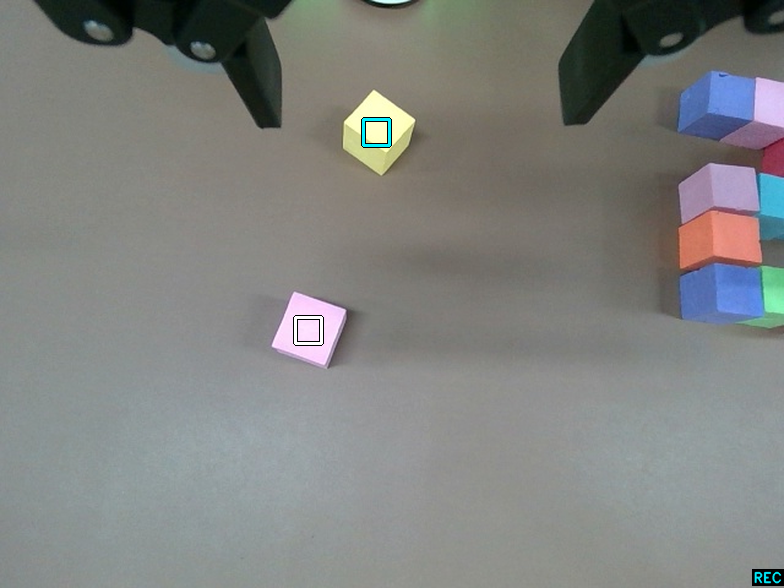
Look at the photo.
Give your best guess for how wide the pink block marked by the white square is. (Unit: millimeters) The real-world width of the pink block marked by the white square is close to 63 millimeters.
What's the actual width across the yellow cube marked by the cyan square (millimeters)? The yellow cube marked by the cyan square is roughly 81 millimeters across.
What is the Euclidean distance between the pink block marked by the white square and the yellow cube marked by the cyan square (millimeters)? The 3D distance between the pink block marked by the white square and the yellow cube marked by the cyan square comes to 245 millimeters.
